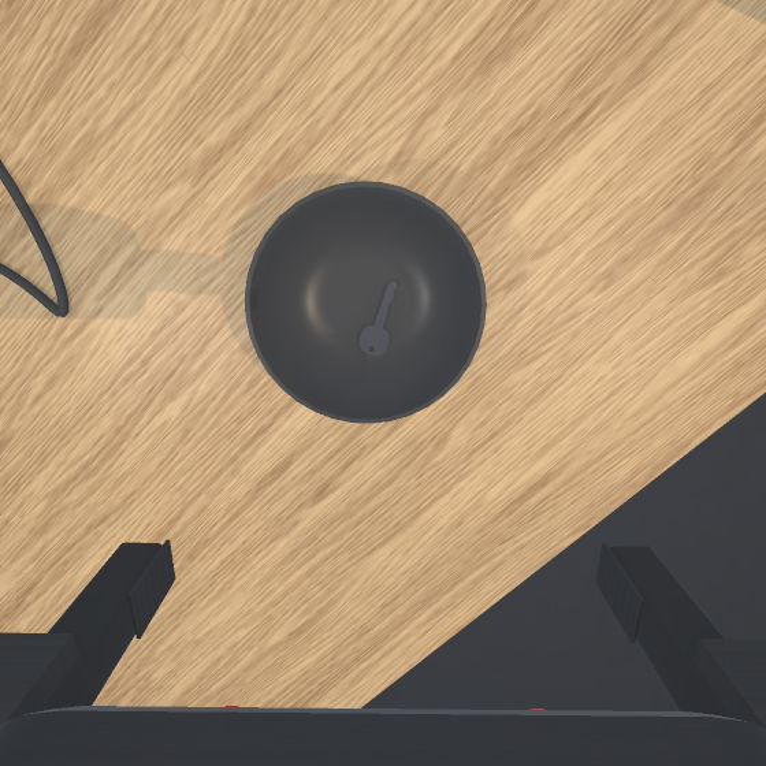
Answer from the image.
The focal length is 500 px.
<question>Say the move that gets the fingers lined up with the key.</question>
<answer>It needs 6 mm to the left and 0 mm up.</answer>
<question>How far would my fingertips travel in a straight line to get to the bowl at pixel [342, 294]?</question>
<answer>About 255 mm straight-line.</answer>
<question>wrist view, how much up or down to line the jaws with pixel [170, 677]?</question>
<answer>317 mm down in the tool frame.</answer>
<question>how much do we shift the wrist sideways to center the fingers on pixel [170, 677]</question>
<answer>For pixel [170, 677]: 194 mm to the left.</answer>
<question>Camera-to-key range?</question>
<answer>I'd estimate 348 mm.</answer>
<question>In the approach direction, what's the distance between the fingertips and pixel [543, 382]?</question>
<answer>Around 257 mm to go.</answer>
